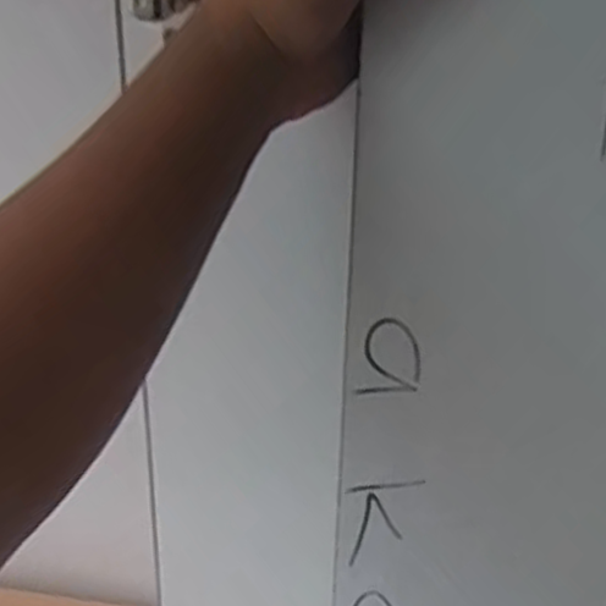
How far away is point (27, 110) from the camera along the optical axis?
0.691 metres

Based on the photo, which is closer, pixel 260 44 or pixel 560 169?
pixel 260 44

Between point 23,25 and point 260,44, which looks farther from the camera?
point 23,25

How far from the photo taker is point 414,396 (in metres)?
0.465

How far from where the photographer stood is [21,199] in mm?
353

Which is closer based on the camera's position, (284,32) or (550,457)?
(284,32)

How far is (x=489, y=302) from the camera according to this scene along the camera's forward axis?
447 millimetres

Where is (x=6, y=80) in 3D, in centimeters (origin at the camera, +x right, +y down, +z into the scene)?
(-20.0, -14.8, 63.8)

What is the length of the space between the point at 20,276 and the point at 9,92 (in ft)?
1.132

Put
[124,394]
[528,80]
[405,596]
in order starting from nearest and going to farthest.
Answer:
[124,394]
[528,80]
[405,596]

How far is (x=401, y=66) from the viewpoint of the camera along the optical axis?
1.339 feet

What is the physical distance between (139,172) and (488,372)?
0.198 metres

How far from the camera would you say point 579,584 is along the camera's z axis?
0.484 m

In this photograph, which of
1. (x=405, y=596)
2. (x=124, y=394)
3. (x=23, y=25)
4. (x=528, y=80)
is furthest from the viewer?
(x=23, y=25)

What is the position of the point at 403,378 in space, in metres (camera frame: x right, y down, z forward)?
(0.050, 0.038, 0.462)

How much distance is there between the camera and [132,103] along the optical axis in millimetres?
371

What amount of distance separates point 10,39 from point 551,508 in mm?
434

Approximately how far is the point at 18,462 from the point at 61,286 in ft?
0.233

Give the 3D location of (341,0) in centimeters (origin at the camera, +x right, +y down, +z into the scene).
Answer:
(1.5, -11.8, 38.3)

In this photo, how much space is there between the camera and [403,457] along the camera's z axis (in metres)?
0.478

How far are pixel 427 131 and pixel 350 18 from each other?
0.195ft

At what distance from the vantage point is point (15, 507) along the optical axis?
330mm

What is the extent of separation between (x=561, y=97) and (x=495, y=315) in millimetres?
103
